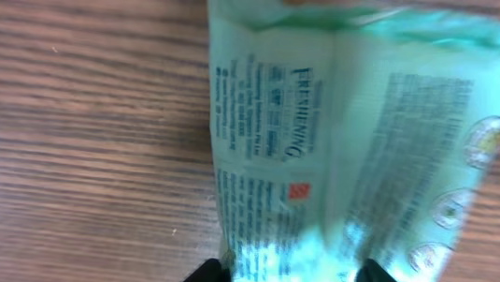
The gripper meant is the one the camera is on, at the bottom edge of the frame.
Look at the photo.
| shift to point the fingers at the green packet seen at (364, 94) (cm; positive means right and up) | [2, 6] |
| the green packet seen at (364, 94) camera distance (cm) | 7 |
